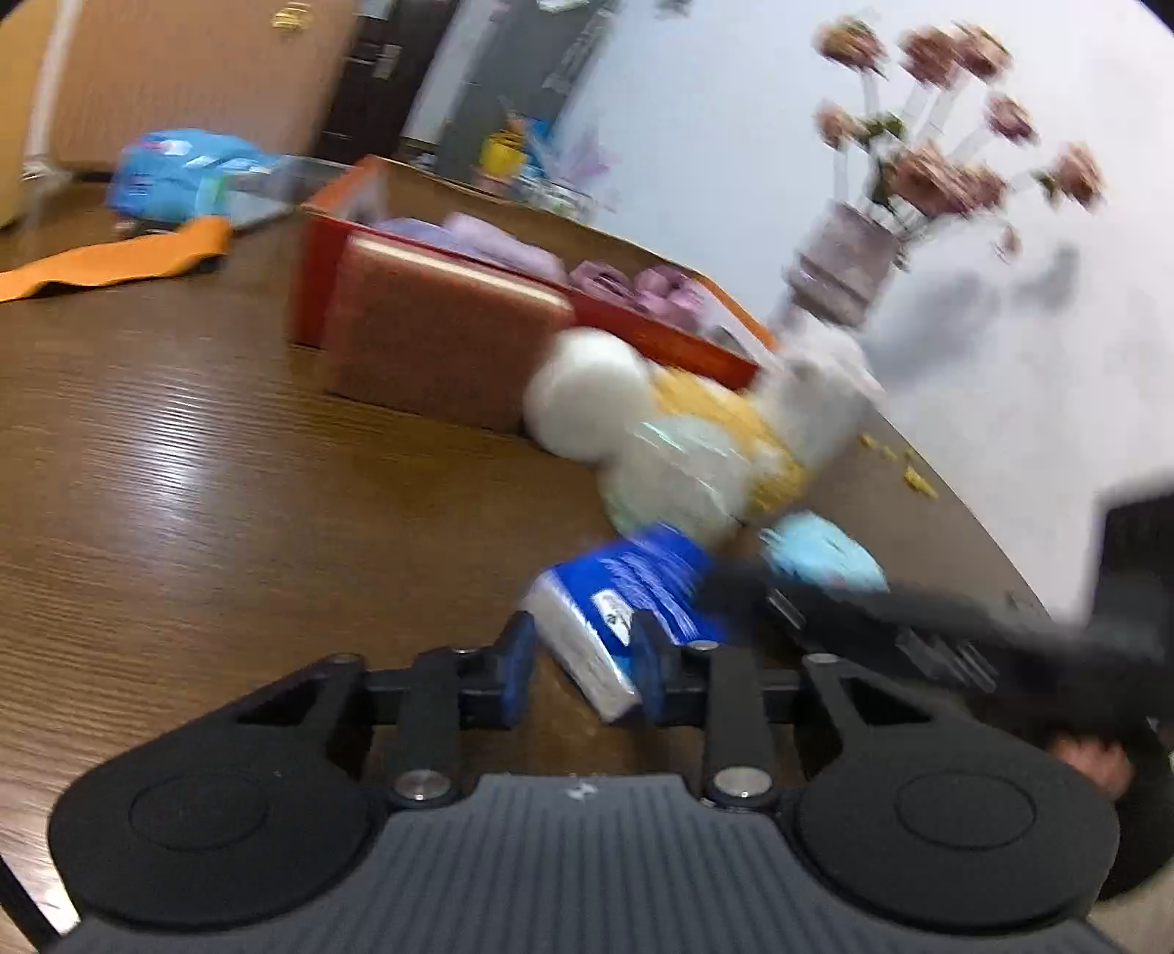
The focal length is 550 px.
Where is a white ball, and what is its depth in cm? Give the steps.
Location: (593, 389)
Edge pixels: (556, 455), (625, 342)
Size in pixels = √((625 - 556)² + (455 - 342)²) = 132 px
True size ≈ 6.3 cm
Distance = focal length × true size / size in pixels = 550 × 6.3 / 132 = 26.2 cm
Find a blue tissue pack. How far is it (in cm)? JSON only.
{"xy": [585, 601], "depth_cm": 16.5}
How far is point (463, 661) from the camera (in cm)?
10.2
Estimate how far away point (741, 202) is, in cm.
118.4
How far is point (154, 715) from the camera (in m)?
0.098
